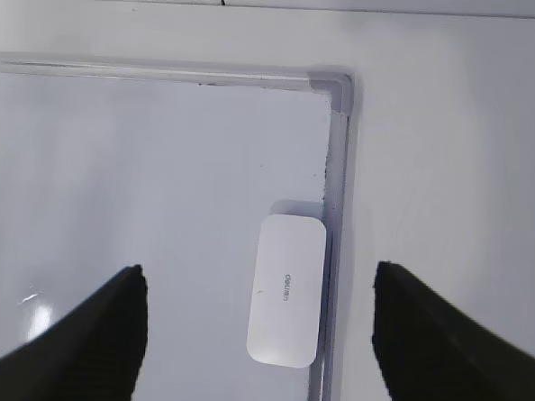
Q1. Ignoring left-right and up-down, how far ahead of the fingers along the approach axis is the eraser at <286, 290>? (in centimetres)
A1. Ignoring sideways offset, the eraser at <286, 290> is ahead of the fingertips along the gripper's axis by 22.3 cm.

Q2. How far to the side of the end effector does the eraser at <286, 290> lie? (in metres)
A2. The lateral offset of the eraser at <286, 290> from the gripper fingertips is 0.029 m right.

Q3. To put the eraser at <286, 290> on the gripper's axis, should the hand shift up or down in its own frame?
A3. In the gripper's frame, pointing straight at the eraser at <286, 290> requires the gripper to move down.

